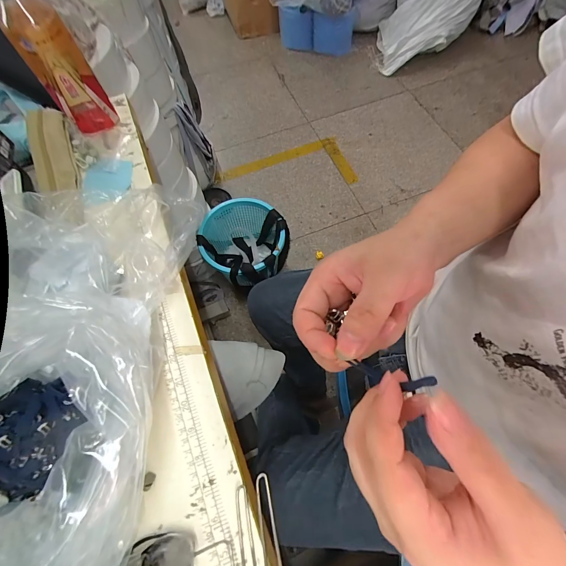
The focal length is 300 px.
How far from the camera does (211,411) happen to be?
303 mm

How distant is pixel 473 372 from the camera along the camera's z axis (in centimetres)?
29.6

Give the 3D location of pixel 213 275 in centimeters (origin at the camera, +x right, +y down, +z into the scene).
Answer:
(-26.1, -2.9, 111.7)

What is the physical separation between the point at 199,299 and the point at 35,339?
846 millimetres

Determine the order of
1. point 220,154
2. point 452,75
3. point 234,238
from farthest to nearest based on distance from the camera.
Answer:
1. point 452,75
2. point 220,154
3. point 234,238

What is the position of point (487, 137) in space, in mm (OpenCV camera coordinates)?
(220, -156, 320)

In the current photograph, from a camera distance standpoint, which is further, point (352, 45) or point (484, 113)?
point (352, 45)

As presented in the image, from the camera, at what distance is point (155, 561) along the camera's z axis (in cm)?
24.9

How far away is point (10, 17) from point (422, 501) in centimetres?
57.0

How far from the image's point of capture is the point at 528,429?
23.5 centimetres

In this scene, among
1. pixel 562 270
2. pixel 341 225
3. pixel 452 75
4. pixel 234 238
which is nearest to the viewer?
pixel 562 270

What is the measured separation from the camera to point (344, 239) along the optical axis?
1.165m

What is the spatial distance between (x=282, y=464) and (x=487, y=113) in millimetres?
1701

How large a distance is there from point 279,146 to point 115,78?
88.9 centimetres

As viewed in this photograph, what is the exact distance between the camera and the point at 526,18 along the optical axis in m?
1.556

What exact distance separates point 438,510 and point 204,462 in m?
0.213

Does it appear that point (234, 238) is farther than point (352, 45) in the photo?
No

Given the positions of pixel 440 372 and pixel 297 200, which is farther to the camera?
pixel 297 200

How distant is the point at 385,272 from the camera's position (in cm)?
19.9

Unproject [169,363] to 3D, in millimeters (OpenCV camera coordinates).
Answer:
(-123, 87, 322)

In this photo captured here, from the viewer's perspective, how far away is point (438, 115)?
1.416 meters

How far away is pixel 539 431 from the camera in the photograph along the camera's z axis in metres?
0.227

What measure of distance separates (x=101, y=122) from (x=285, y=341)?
49.3 cm
